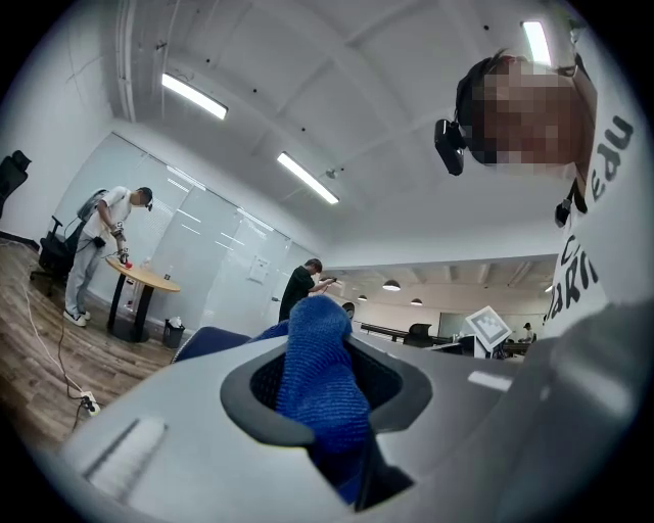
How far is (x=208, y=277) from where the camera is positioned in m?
2.249

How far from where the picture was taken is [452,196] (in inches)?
89.45

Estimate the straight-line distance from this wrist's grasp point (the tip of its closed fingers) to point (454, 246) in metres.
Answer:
2.813

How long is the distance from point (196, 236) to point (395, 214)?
3814 millimetres

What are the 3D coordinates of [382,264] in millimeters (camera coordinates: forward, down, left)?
(2847, 87, -1152)

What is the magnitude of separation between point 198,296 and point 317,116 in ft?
11.673

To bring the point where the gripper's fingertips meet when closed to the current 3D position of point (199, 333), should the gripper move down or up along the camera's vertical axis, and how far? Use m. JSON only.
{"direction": "down", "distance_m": 0.296}

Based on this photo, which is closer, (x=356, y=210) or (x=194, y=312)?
(x=194, y=312)

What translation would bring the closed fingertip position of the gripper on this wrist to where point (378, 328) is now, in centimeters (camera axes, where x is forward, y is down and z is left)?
(235.0, 114.1, -96.2)

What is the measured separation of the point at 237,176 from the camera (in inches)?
103.05

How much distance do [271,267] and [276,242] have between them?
534mm

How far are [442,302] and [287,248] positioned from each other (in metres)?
7.128

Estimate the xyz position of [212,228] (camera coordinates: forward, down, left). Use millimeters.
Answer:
(2319, -540, 1905)

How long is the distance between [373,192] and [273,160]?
2.271 meters

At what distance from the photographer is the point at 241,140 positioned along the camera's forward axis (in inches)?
95.62

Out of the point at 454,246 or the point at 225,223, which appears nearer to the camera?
the point at 454,246

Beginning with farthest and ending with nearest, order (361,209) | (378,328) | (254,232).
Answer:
(361,209) > (254,232) > (378,328)

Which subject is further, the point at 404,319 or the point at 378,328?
the point at 404,319

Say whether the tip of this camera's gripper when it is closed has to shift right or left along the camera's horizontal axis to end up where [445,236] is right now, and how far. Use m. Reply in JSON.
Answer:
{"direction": "right", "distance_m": 2.030}

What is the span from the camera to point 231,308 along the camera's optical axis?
8.111 ft

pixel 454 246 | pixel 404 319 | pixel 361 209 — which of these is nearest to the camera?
pixel 454 246

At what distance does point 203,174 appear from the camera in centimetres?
217.3

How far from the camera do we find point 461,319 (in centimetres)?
566.6

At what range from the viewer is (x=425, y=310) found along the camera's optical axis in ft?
20.586

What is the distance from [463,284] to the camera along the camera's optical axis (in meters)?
5.553

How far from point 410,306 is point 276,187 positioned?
745.7cm

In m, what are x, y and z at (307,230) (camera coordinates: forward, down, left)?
(3.769, -0.723, 0.381)
